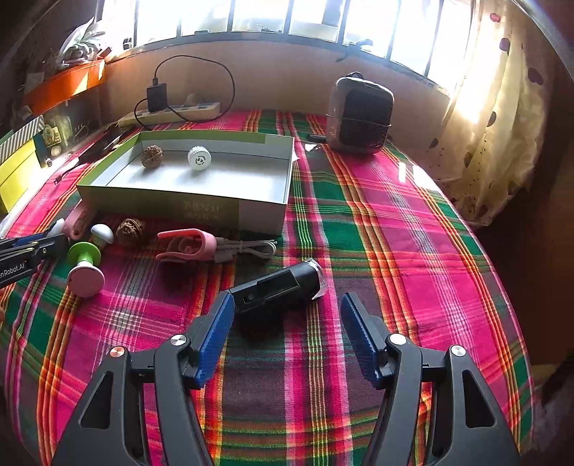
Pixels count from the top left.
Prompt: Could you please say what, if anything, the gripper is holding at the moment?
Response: The gripper's fingers are open and it doesn't appear to be holding anything.

Prompt: Let me know the depth of point (193, 340). A rough figure will do. Reply in plain English.
Response: Around 0.07 m.

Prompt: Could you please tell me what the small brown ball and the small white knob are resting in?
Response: A shallow open box

Prompt: Need the closer of the white cap near (199, 157) and the point near (187, 246) to the camera. Reply in plain English.
Response: The point near (187, 246) is closer.

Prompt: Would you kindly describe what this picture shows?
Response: A table with a bright plaid cloth holds a shallow box, a dark cylindrical object, a pink-handled tool and several small knobs, with black gripper fingers in front and sunny windows behind.

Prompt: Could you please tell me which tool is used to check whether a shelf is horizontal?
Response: A spirit level

Prompt: How far back from the lens is the green-sided box near (179, 208)? A rough figure will do. Reply in plain English.
Response: Roughly 0.18 m.

